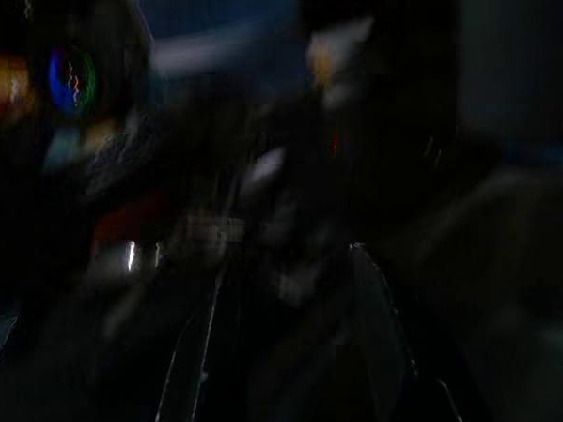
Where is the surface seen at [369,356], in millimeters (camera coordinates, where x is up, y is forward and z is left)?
(-33, 88, -20)

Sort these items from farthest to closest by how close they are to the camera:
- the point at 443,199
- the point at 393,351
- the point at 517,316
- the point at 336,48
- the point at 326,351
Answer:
the point at 336,48 → the point at 517,316 → the point at 443,199 → the point at 326,351 → the point at 393,351

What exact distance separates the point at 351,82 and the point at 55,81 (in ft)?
1.357

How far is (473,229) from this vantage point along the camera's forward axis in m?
0.325

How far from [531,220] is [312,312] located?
232 millimetres

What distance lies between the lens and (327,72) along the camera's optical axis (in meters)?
0.495

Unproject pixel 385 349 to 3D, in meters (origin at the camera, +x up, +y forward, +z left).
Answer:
(-0.029, 0.080, -0.022)

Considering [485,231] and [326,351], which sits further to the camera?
[485,231]

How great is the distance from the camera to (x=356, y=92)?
50.4 cm

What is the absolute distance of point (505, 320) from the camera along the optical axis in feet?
1.267

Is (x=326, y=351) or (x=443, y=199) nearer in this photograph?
(x=326, y=351)

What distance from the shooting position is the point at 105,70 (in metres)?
0.537

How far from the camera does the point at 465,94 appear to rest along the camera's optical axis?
1.146 feet

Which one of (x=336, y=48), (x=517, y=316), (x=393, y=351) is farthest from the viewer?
(x=336, y=48)

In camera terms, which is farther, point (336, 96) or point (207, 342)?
point (336, 96)

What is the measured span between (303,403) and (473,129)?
0.285 metres

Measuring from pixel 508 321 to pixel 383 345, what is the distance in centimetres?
37.8

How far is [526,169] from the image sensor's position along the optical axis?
1.111ft

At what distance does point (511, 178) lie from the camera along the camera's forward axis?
338 millimetres

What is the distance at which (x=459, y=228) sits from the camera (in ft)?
1.022

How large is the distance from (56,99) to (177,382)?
58.9cm

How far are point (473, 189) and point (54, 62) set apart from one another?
55.5 cm

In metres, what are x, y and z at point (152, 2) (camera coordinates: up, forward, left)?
(0.288, 0.513, 0.178)
